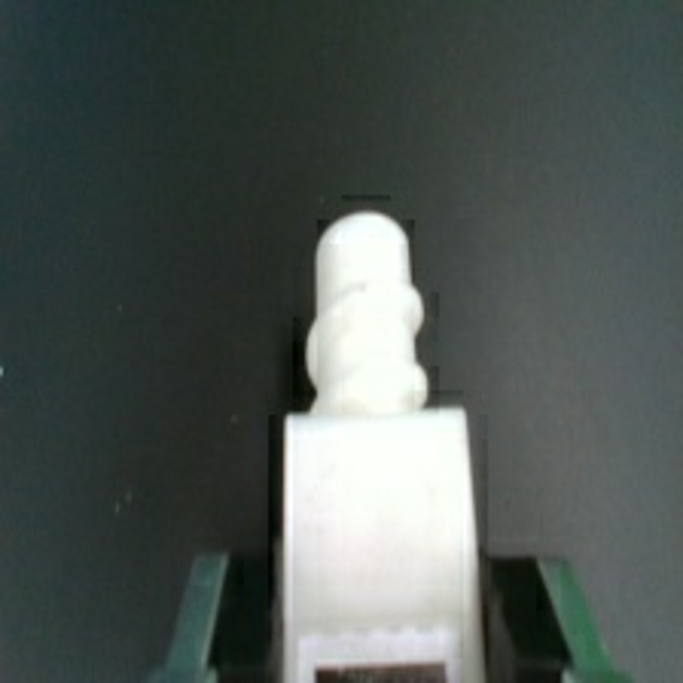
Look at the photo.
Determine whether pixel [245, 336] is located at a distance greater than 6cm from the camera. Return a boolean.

True

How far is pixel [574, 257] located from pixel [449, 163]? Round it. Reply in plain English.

Best guess: 4cm.

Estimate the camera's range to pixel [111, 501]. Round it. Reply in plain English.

It's 11cm away.

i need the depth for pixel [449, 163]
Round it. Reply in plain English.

13cm, roughly.

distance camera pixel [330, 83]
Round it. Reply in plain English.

Depth: 14cm.

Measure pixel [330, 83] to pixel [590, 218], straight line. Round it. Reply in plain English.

I'd say 7cm.

